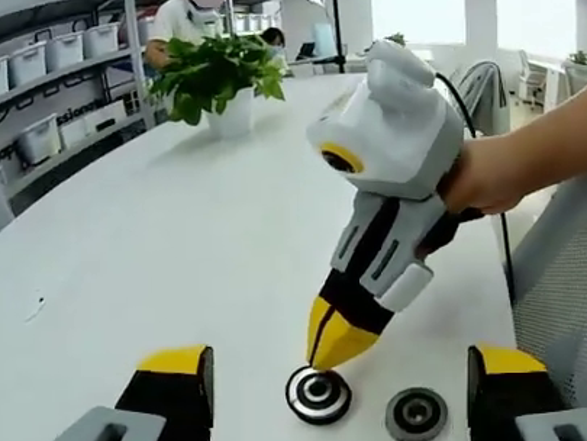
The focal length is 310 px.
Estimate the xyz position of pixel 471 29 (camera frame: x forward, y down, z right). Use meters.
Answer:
(3.972, -3.427, 2.989)

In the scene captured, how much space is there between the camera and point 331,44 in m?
1.887

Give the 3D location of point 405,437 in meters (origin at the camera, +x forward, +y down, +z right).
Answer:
(0.152, 0.141, 0.063)

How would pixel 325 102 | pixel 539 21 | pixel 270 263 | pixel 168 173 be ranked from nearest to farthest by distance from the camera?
pixel 270 263 → pixel 168 173 → pixel 325 102 → pixel 539 21

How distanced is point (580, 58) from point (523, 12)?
1668 mm

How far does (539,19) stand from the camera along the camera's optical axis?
10.610ft

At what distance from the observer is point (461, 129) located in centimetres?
15.5

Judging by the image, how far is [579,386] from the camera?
124 millimetres

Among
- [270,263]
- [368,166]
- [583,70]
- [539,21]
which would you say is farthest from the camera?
[539,21]

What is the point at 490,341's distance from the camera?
0.204m

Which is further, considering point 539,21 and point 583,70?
point 539,21

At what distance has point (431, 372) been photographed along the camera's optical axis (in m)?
0.200

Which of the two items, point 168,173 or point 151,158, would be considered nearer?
point 168,173

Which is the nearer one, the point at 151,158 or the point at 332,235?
the point at 332,235

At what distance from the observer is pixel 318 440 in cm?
17.5

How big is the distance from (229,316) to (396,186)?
208 millimetres

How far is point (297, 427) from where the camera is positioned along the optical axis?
18.6 centimetres

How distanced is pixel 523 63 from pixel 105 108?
5.941 metres

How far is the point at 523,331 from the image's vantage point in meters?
0.215

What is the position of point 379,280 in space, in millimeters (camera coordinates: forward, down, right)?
(164, 34, 47)

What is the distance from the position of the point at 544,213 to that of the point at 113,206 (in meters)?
0.715

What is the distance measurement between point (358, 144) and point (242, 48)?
0.711 meters

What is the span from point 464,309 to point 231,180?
451mm
